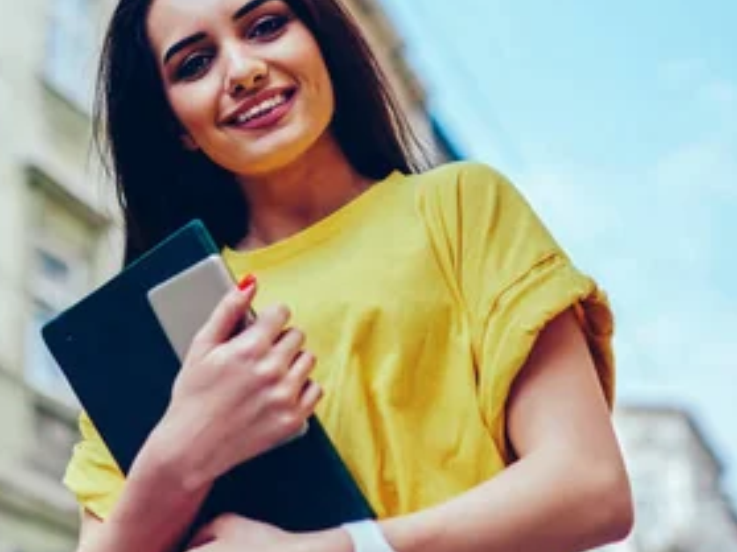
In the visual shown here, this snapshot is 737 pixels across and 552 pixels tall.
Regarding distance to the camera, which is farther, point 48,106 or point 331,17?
point 48,106

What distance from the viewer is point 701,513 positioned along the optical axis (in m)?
43.6

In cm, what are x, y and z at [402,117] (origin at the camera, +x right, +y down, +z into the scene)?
(4, -18, 173)

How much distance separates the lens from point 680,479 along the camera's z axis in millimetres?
43008

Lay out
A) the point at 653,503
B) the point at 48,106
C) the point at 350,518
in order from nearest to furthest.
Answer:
the point at 350,518, the point at 48,106, the point at 653,503

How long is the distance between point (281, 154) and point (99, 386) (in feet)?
1.02

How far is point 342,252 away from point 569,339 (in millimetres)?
241

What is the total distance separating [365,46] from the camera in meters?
1.68

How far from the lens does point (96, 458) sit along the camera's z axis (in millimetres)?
1503

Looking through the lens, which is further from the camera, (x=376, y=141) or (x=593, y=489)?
(x=376, y=141)

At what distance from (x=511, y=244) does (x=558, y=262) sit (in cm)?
5

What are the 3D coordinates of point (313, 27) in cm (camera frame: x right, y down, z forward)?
(-6, -27, 158)

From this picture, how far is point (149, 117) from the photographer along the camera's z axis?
1646 mm

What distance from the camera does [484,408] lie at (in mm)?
1355

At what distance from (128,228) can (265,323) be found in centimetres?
50

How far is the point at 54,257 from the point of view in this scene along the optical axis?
12.5 meters

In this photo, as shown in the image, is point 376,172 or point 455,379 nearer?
point 455,379

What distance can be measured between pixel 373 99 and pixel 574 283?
0.39m

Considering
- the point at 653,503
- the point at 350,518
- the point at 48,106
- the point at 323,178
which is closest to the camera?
the point at 350,518

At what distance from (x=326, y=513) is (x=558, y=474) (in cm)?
20

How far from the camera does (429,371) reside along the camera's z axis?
1.36 m

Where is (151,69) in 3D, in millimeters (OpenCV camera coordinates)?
(-238, -227, 1611)

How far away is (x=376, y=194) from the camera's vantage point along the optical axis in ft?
5.01
